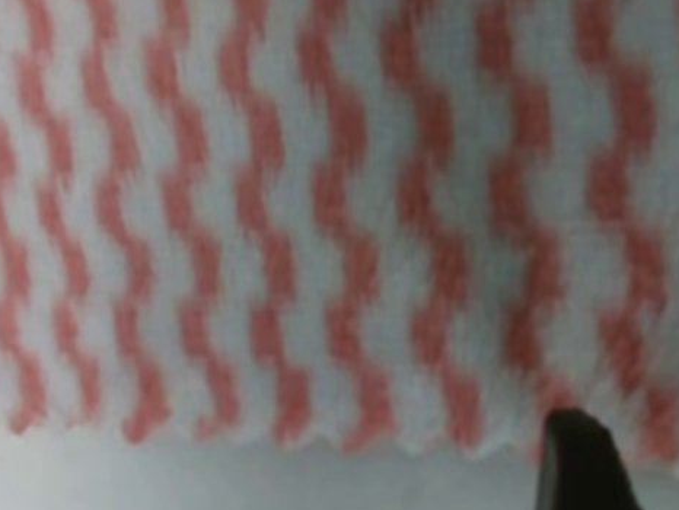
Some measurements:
Operator: How far apart, point to point, are the spot at pixel <641, 312> and the spot at pixel <139, 8>, in centimetres?
Robot: 10
Operator: How far apart, point to point, are the spot at pixel <386, 131> and the spot at pixel <612, 344>, in centimetres?
Robot: 5
Operator: How far apart, point to point, are the spot at pixel <210, 95> and the spot at pixel <31, 40>, in centimetres?
Robot: 4
Operator: Tell me if the spot at pixel <31, 40> is beyond 7 cm from the camera.
Robot: Yes
Operator: Guess how far the spot at pixel <612, 344> is from the lens. [centimetres]
Robot: 14
Operator: From where this photo was taken, how far away is the spot at pixel <525, 423>, in centimetres?
Robot: 15
Operator: What is the distance between the camera and the spot at pixel <210, 95>, in centimetres?
Robot: 16
